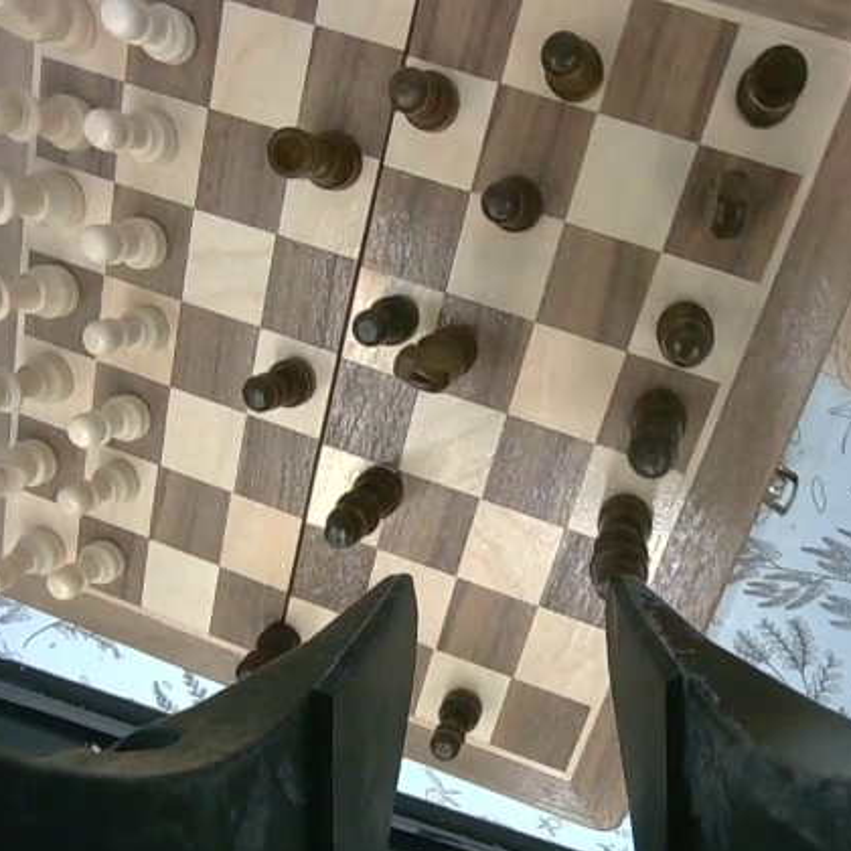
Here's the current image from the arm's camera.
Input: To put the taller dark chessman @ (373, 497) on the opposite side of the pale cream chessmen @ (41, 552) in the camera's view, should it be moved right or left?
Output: left
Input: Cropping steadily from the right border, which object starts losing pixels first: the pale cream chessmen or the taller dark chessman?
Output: the taller dark chessman
